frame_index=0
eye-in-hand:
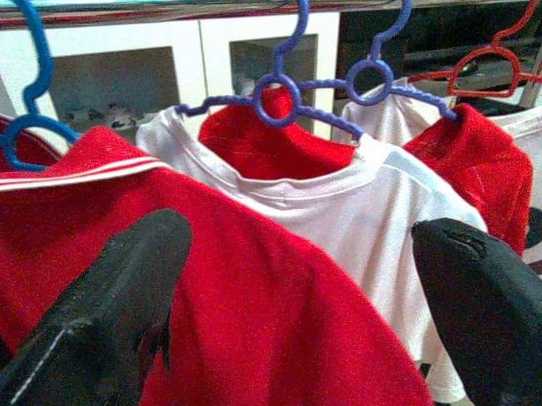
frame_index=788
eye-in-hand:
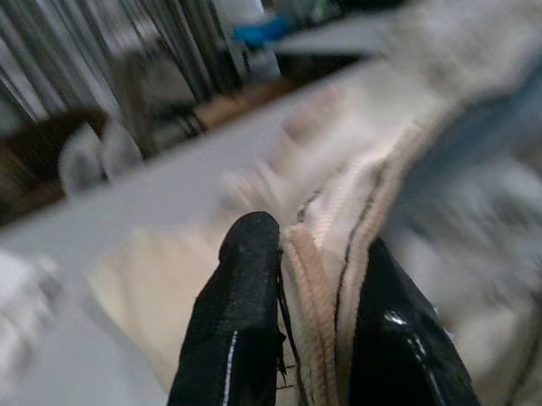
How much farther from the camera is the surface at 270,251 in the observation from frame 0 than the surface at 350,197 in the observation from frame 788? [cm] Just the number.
14.6

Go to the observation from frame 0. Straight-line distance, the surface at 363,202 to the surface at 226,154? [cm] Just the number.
14.6

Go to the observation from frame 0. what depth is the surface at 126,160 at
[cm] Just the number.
20.1

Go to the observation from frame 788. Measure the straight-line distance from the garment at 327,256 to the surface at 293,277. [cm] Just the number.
0.7

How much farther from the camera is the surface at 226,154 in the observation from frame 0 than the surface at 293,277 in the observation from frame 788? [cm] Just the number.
29.7

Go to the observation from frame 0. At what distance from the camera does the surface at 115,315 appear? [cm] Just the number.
6.2

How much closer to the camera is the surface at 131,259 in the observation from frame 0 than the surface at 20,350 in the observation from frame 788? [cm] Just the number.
30.0

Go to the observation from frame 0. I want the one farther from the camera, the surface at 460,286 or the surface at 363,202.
surface at 363,202

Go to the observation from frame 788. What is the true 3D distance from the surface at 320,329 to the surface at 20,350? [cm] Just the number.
43.4

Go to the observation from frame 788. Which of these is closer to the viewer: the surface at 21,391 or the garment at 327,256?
garment at 327,256

